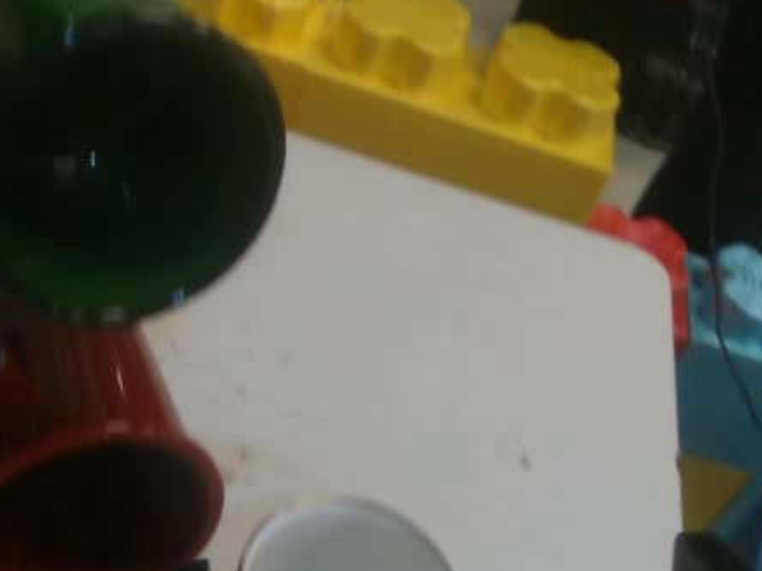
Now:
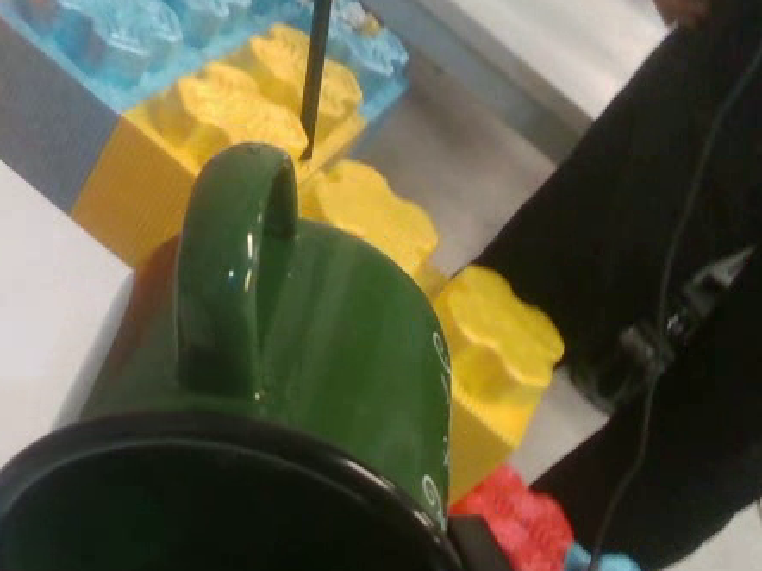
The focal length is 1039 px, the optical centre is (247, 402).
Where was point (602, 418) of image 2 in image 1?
[660, 155]
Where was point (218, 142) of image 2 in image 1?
[245, 4]
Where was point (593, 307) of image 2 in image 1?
[632, 24]
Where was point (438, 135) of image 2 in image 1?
out of view
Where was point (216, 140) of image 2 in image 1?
[243, 3]
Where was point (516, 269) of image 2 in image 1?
[547, 20]
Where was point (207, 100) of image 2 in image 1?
out of view
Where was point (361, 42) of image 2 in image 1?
out of view
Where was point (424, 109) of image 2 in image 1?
out of view
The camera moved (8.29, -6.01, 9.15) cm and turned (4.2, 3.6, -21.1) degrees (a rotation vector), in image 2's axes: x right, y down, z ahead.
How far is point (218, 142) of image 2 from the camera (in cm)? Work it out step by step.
Match in image 1: (245, 4)
Lens distortion: small
With the camera's turn undone = (245, 4) rotated by (-4.2, -3.6, 21.1) degrees = (308, 102)
Parallax in x = 308 - 218 = 90 px
Pixels from centre = 308 - 247 = 61 px
Depth = (focal length * move right - pixels from centre * move ahead) / parallax = (1039 * 8.29 - 61 * 9.15) / 90 = (8613.31 - 558.15) / 90 = 8055.16 / 90 = 89.5 cm
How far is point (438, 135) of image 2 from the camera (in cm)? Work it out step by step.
Match in image 1: out of view, so can't triangulate
Depth by eye ≈ 254.2 cm
